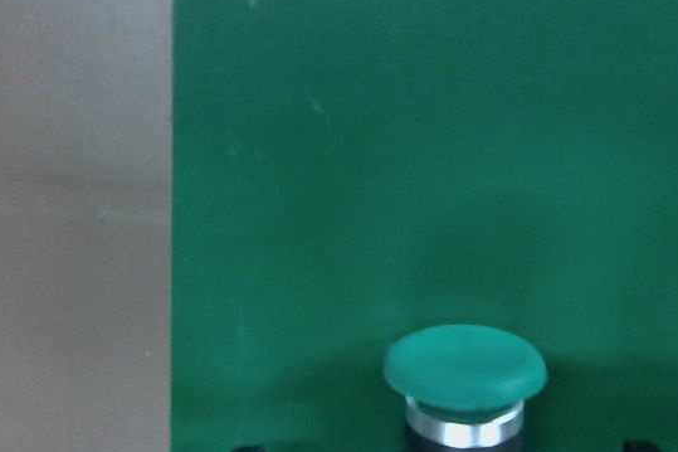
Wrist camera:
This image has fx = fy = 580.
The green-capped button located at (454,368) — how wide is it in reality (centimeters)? Looks like 2.1 cm.
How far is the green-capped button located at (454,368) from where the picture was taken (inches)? It's about 5.2 in away.
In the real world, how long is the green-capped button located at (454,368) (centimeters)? Around 3.8 cm, longest side.
